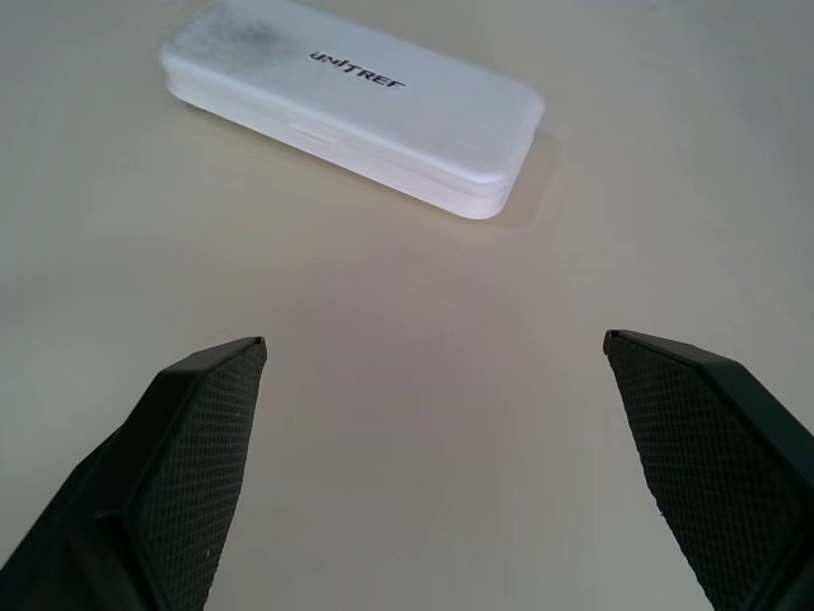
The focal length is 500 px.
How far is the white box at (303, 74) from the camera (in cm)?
24.4
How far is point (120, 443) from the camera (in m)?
0.061
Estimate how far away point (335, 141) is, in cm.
22.3
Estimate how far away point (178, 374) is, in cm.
7.2
